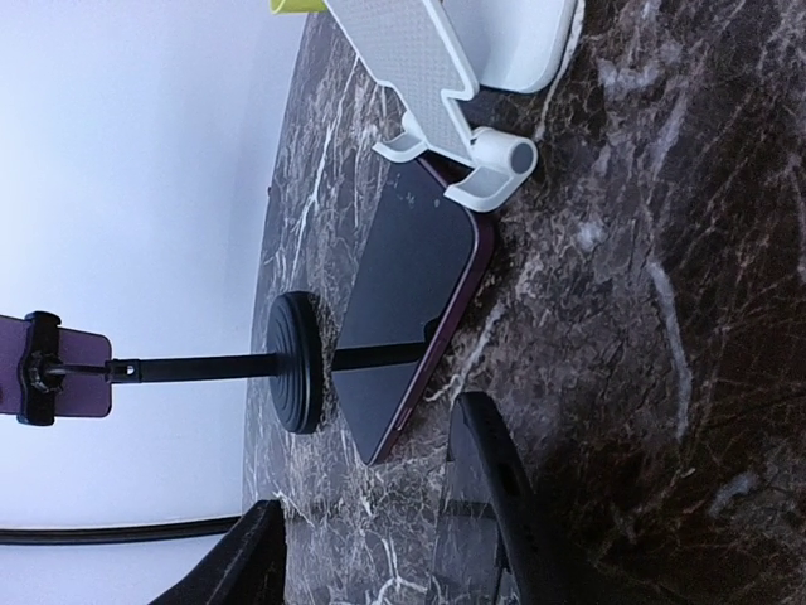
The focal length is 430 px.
> Would the purple phone at <85, 397> remain out ahead of the end effector after it moves 7 cm forward? (Y/N)
Y
> Would the stand at <292, 366> remain out ahead of the end effector after it moves 40 cm forward? (Y/N)
N
> Estimate how far the purple phone at <85, 397> sits to the left or right of the gripper tips. Report lengths in centimetres. Roughly is fine. Tell me briefly.
I'd say 24 cm to the left.
